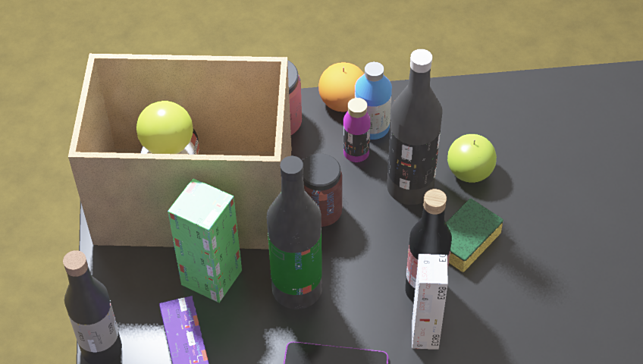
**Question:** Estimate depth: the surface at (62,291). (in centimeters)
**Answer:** Roughly 263 cm

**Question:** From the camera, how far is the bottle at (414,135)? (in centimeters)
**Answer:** Roughly 177 cm

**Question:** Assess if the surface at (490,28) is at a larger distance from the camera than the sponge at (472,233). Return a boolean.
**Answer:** True

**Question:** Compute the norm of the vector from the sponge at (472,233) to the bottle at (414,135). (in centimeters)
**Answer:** Roughly 18 cm

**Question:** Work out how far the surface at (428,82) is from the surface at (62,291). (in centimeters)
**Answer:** Roughly 122 cm

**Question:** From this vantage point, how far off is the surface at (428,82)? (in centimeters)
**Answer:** Roughly 172 cm

